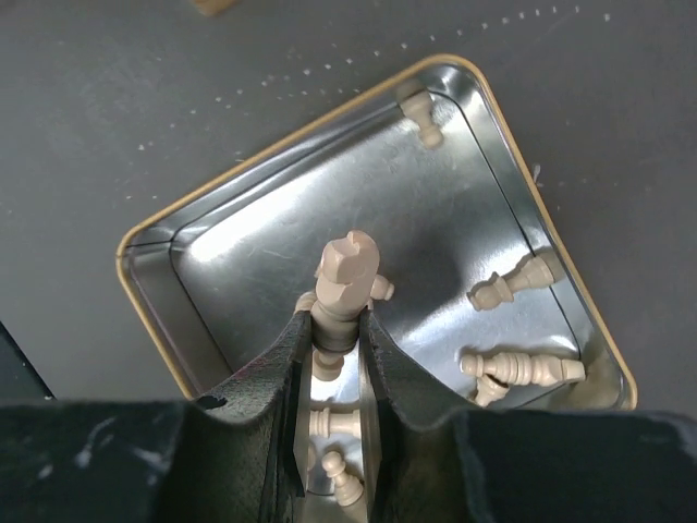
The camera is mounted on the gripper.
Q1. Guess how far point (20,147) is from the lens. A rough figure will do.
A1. 10 inches

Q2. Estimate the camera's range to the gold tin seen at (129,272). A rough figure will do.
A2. 8 inches

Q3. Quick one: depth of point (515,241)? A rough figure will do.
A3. 9 inches

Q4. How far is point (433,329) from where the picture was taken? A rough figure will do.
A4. 9 inches

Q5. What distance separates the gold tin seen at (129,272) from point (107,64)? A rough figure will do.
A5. 5 inches

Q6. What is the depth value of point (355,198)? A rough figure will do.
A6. 9 inches

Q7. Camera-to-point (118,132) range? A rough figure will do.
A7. 9 inches

